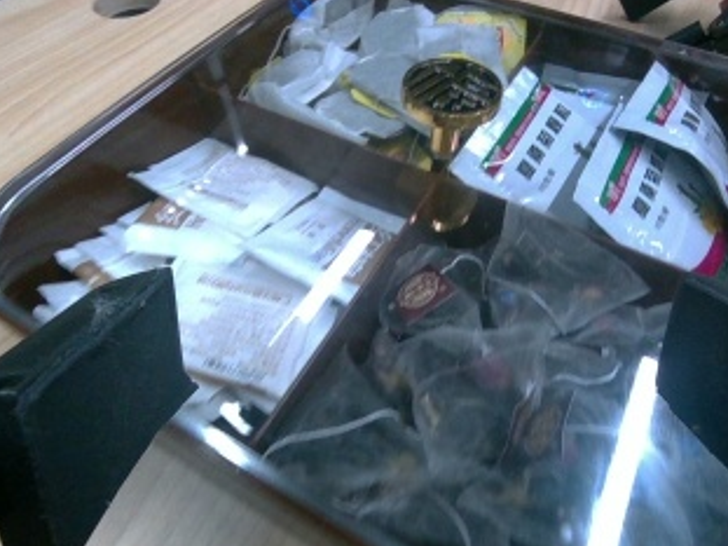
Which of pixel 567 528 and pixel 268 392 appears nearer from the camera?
pixel 567 528

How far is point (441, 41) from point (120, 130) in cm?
14.5

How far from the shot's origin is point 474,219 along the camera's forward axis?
19.2 cm

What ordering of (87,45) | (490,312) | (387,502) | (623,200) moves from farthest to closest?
1. (87,45)
2. (623,200)
3. (490,312)
4. (387,502)

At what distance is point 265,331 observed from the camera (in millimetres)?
174

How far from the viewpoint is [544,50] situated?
25.9 centimetres

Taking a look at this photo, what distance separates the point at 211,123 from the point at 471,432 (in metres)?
0.184

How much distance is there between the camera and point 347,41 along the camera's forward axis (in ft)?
0.893

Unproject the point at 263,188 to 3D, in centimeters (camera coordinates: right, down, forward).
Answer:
(-4.4, -3.7, 22.3)

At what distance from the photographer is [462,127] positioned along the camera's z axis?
6.17 inches

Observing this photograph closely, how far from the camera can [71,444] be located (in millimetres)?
63

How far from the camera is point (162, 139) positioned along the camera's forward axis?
0.226 meters

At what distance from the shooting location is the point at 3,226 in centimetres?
17.2

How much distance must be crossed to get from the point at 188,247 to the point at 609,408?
156 mm

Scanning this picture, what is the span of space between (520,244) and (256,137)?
0.422ft

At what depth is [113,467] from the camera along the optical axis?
71 mm

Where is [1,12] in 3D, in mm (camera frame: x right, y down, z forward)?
(-267, -192, 376)

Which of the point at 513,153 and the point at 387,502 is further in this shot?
the point at 513,153

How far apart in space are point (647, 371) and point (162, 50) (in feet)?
1.134

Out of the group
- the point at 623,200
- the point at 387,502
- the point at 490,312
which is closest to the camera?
the point at 387,502

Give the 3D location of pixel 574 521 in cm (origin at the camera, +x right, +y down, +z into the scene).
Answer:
(5.3, 6.3, 12.7)

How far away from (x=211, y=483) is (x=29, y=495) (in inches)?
5.15
